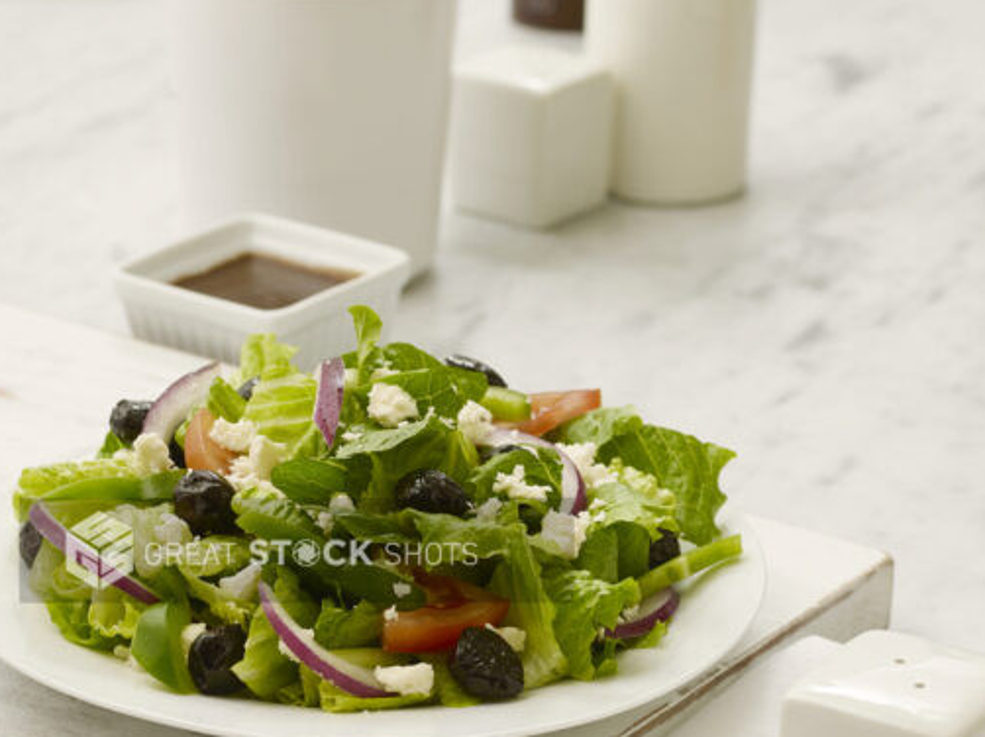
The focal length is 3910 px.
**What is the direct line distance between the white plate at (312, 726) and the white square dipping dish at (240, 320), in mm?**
284 mm

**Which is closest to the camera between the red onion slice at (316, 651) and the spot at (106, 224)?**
the red onion slice at (316, 651)

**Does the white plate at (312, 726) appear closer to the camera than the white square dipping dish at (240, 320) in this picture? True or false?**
true

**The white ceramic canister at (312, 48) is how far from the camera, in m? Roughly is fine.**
1.38 m

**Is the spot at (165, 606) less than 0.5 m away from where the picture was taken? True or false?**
false

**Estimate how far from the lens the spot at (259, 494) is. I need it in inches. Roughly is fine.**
42 in

